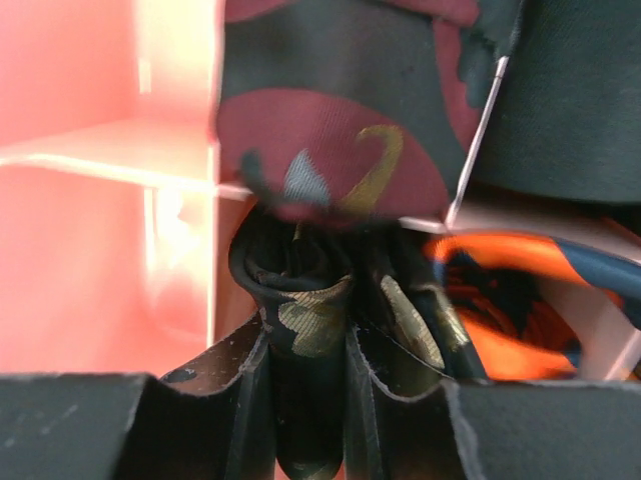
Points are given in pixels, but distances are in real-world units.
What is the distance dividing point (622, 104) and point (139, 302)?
7.65 inches

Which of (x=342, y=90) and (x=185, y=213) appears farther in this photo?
(x=185, y=213)

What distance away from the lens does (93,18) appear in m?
0.12

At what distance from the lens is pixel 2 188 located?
0.10 m

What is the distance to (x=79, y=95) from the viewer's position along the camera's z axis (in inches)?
4.83

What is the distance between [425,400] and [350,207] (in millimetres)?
36

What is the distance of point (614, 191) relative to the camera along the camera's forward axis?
78 mm

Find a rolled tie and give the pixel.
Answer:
(300, 300)

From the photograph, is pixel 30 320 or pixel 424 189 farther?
pixel 30 320

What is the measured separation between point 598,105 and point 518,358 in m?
0.06

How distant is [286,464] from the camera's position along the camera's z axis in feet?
0.37

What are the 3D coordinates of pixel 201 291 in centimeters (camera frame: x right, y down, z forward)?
(-5.9, 2.4, 19.3)

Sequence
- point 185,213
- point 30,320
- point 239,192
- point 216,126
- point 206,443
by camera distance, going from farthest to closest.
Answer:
point 185,213 → point 30,320 → point 239,192 → point 216,126 → point 206,443

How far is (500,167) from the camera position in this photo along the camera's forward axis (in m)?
0.09

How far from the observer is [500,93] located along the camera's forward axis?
0.08 metres

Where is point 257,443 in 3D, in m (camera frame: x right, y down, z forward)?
(-0.013, 0.043, 0.084)

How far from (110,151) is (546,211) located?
12.0 cm

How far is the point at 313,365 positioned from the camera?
0.317ft
